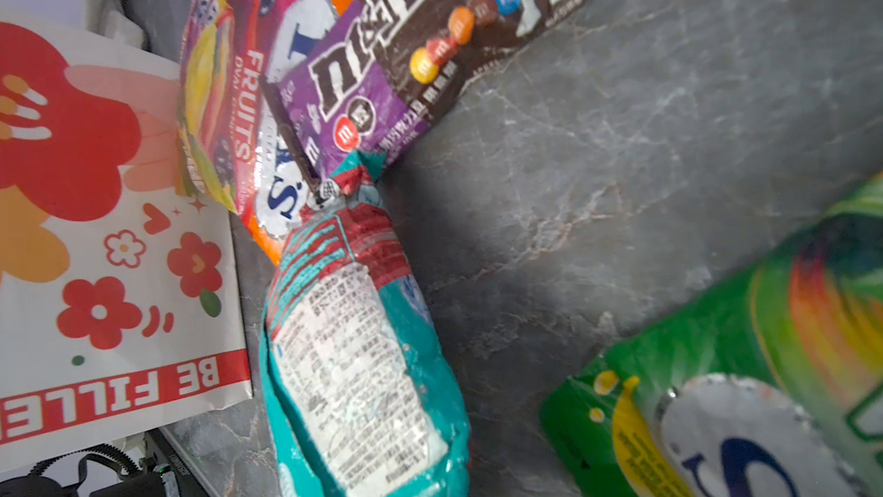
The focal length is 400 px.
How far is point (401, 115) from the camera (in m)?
0.131
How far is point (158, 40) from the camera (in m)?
0.355
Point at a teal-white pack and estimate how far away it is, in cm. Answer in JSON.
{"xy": [369, 425], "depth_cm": 9.7}
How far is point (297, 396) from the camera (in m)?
0.106
